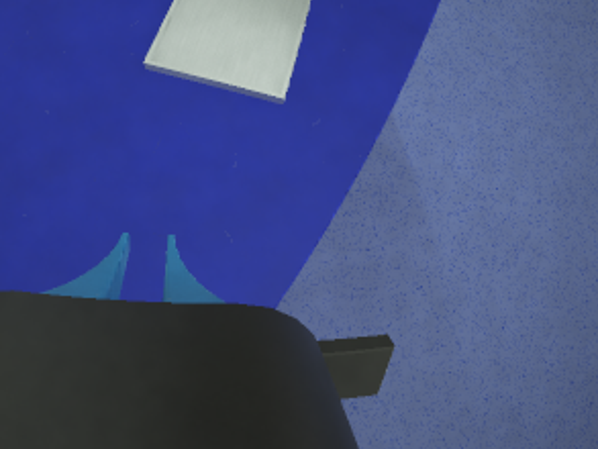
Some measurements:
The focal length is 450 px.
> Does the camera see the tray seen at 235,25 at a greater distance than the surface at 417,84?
no
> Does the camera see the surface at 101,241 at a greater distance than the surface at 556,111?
no
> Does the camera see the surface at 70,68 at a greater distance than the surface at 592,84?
no
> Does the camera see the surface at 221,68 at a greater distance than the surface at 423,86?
no
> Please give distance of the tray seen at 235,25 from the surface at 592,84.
164.9cm
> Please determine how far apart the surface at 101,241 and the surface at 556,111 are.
157.6cm
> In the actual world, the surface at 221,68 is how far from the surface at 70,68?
17.0cm
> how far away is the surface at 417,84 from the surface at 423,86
2.2cm
